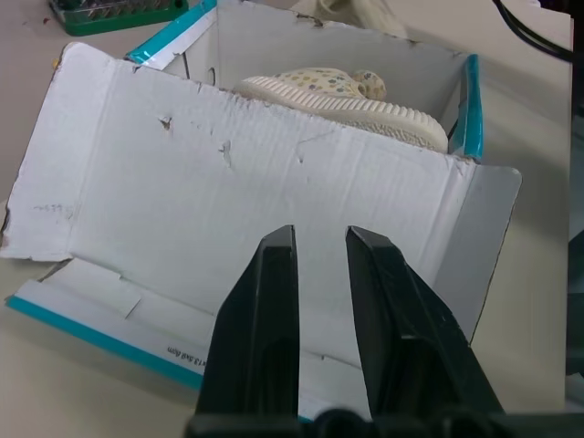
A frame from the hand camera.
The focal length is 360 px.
The depth of the point at (75, 304) is seven inches.
The depth of the point at (459, 130) is eight inches.
The camera sees the point at (530, 151) at a depth of thirteen inches.
